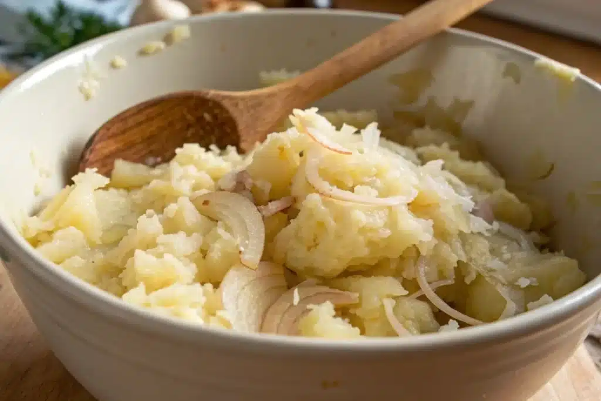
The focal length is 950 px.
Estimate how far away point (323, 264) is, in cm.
32.2
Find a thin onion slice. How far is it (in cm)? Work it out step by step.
Location: (340, 192)
Opposite edges: (304, 169), (405, 203)
Apparent span = sqrt((405 - 304)^2 + (203 - 169)^2) = 107 px
Physical span: about 3.7 cm
Depth = focal length * physical span / apparent span = 950 * 3.7 / 107 = 32.9 cm
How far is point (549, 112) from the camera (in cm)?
39.9
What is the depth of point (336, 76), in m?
0.413
